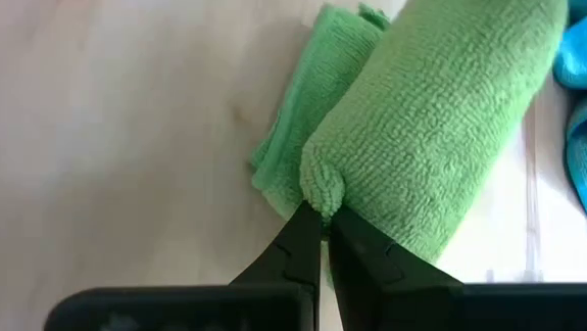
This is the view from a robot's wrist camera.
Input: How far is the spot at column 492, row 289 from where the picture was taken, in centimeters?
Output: 3.7 centimeters.
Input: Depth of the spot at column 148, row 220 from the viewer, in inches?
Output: 4.2 inches.
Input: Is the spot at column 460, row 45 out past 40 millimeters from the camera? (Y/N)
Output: Y.
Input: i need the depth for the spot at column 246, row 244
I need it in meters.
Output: 0.122 meters.
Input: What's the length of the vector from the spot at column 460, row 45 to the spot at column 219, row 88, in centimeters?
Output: 8.2 centimeters.
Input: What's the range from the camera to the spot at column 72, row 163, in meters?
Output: 0.099 meters.
